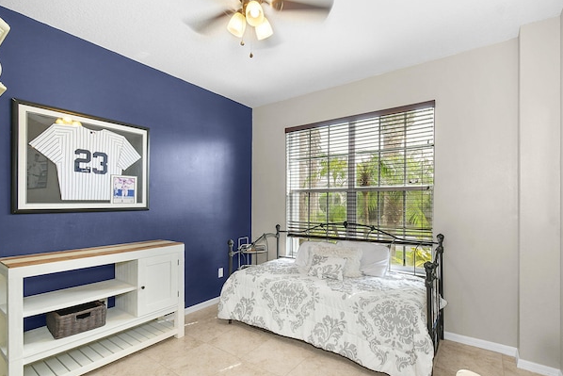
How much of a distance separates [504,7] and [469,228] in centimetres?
179

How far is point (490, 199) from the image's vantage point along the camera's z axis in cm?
273

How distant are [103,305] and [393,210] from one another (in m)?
2.86

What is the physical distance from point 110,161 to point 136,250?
0.88m

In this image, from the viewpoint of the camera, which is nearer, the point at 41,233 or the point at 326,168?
the point at 41,233

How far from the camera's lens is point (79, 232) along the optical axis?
259 cm

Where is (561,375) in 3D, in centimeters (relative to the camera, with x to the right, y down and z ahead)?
(203, 136, 223)

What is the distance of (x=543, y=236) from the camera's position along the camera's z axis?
2.34 meters

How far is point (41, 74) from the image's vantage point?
7.78 ft

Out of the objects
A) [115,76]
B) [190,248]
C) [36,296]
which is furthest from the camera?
[190,248]

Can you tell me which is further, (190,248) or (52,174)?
(190,248)

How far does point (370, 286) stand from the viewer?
104 inches

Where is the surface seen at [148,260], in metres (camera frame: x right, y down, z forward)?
(-1.18, 0.64, 2.66)

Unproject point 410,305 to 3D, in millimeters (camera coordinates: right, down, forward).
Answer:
(939, 861, 2230)

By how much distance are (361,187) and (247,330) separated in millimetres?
1973

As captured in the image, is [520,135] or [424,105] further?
[424,105]

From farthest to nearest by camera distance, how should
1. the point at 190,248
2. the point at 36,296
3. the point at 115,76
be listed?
the point at 190,248
the point at 115,76
the point at 36,296

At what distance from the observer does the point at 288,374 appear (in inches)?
90.5

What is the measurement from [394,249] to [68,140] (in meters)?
3.27

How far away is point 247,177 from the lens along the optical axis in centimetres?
440

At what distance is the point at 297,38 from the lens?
260 cm

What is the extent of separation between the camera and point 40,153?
7.72ft

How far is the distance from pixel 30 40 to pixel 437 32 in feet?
10.6
